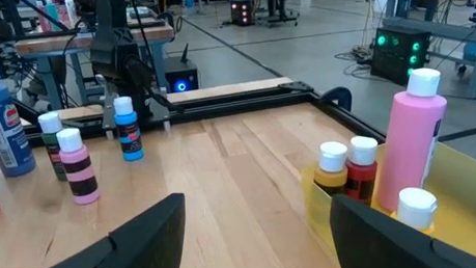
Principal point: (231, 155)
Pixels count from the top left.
- Provide the 3D position vector of the pink bottle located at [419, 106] in the camera's frame, axes x right, y down, z forward, in inches.
= (7.4, -1.7, 13.1)
